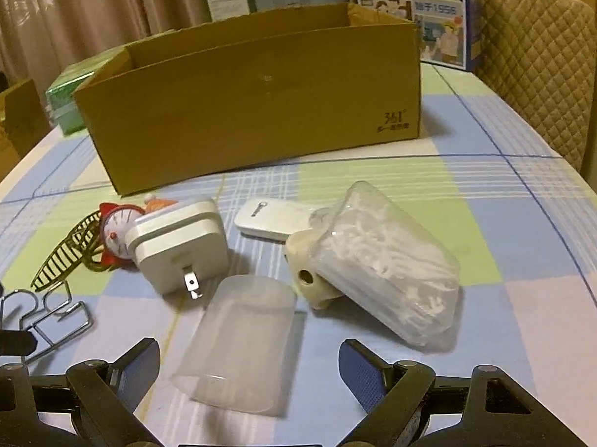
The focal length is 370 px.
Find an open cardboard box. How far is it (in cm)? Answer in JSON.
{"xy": [251, 99], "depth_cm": 31.9}
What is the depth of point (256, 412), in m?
0.182
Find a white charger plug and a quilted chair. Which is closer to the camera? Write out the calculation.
White charger plug: at (179, 251), depth: about 22.3 cm
Quilted chair: at (536, 64), depth: about 52.2 cm
Compare the depths: 22.3 < 52.2
Closer to the camera: white charger plug
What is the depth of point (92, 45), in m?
1.427
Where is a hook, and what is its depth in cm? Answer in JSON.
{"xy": [52, 306], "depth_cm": 27.7}
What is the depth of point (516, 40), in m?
0.500
